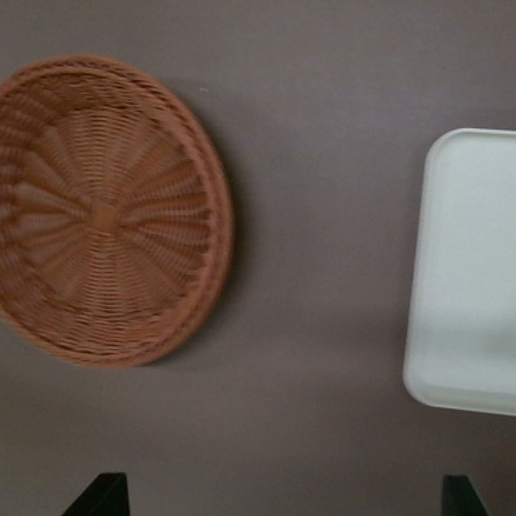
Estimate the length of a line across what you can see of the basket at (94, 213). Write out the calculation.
Actual span ~ 28.9 cm
Edges: (23, 69), (164, 353)
Span in the image = sqrt((164 - 23)**2 + (353 - 69)**2) = 317 px
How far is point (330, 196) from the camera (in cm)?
51.8
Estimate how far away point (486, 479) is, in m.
0.550
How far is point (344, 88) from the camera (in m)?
0.496
